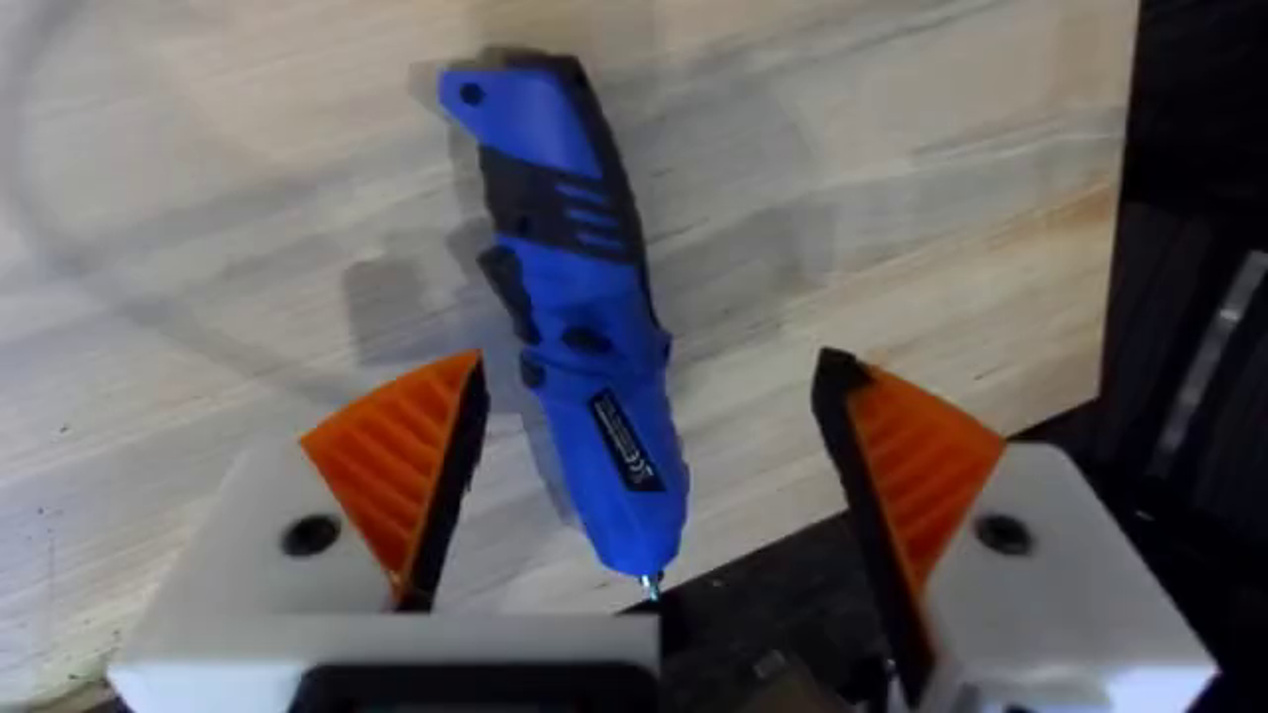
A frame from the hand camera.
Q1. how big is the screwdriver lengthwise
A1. Approximately 22.0 cm

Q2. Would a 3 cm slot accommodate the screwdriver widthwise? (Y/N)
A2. N

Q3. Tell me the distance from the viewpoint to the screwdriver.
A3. Approximately 23.7 cm

